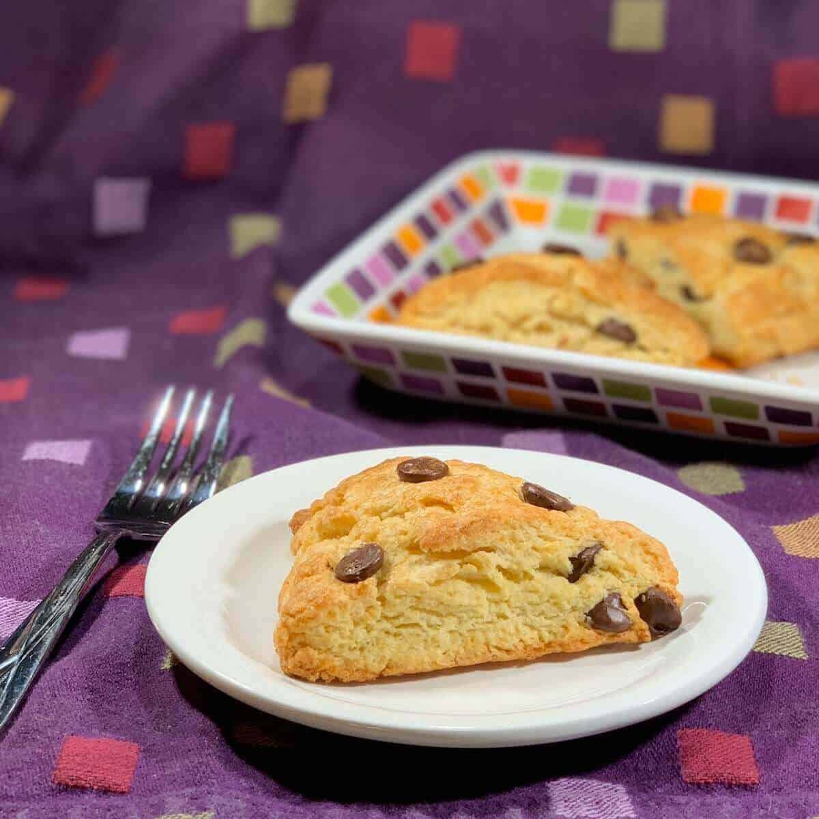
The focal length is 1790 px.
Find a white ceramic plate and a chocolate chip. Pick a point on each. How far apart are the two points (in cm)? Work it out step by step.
White ceramic plate: pixel (464, 701), depth: about 43.9 cm
Chocolate chip: pixel (422, 470), depth: about 47.1 cm
Offset across the image: about 5.7 cm
Depth offset = 47.1 - 43.9 = 3.2 cm
Total distance = sqrt(offset across the image^2 + depth offset^2) = sqrt(5.7^2 + 3.2^2) = 6.5 cm
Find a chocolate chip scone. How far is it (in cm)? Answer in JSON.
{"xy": [462, 576], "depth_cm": 44.7}
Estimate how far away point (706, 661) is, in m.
0.427
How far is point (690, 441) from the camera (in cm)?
60.2
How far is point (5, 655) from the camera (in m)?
0.458
